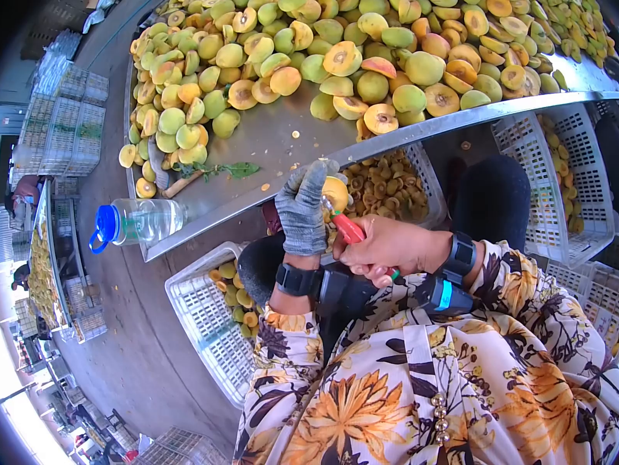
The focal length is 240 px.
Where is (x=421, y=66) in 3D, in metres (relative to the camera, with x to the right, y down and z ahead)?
(0.178, -0.276, 0.289)

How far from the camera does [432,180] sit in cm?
45.1

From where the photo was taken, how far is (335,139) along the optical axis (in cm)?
40.2

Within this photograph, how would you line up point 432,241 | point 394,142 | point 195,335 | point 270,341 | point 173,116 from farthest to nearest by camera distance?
1. point 195,335
2. point 173,116
3. point 394,142
4. point 270,341
5. point 432,241

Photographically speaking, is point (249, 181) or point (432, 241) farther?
point (249, 181)

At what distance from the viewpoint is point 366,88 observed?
1.110ft

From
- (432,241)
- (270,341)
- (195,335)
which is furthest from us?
(195,335)

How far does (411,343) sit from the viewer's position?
0.664 ft

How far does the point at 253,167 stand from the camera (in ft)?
1.450

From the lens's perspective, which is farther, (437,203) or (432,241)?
(437,203)

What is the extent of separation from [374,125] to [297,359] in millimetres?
374

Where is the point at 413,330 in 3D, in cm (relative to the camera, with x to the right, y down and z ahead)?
(10.9, 10.3, 22.0)

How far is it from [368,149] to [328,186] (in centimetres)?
11.0

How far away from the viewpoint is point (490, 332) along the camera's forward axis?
6.39 inches

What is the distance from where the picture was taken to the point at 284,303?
11.77 inches

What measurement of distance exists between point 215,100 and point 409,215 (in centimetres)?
50.7

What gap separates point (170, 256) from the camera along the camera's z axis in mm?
1024

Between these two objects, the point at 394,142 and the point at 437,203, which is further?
the point at 437,203

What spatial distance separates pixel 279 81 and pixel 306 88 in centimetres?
8.4

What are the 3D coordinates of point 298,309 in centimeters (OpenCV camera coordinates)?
(-1.5, 9.9, 29.6)

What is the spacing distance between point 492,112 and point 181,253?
119.3 cm

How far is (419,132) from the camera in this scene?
0.315 meters

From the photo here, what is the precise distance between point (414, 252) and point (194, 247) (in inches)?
38.47
